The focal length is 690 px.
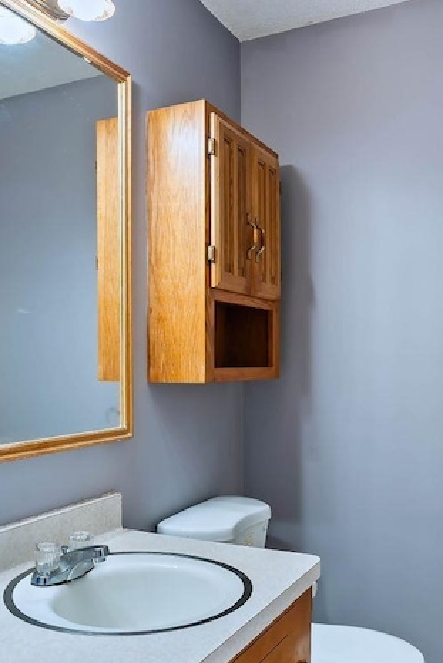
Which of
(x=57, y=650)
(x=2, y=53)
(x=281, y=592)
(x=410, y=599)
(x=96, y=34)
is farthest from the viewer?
(x=410, y=599)

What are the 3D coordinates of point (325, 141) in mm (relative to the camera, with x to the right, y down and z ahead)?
(346, -628, 2375)

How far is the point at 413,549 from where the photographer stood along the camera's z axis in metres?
2.16

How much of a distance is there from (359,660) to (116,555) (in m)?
0.78

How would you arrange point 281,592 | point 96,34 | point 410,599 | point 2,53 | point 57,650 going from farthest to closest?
point 410,599
point 96,34
point 2,53
point 281,592
point 57,650

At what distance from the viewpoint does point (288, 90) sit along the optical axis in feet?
8.02

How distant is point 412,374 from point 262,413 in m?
0.54

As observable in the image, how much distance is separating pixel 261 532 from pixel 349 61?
5.09 ft

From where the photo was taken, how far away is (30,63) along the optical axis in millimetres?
1509

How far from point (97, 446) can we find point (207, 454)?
0.61m

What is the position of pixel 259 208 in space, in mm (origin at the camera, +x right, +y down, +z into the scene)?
(116, -369, 2141)

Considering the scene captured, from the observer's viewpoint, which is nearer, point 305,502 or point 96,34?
point 96,34

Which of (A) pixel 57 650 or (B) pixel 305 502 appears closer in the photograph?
(A) pixel 57 650

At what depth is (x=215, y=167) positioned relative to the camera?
186 centimetres

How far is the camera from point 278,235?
229cm

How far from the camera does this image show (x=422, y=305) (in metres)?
2.20

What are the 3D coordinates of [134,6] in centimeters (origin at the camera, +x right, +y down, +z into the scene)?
(-23, -85, 188)

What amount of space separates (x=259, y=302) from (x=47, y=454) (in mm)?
904

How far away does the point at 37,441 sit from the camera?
147 cm

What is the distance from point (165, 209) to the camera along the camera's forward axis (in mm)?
1873

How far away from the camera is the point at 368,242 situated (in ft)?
7.51

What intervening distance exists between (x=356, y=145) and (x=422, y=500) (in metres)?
1.16

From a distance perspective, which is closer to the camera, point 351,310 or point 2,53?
point 2,53
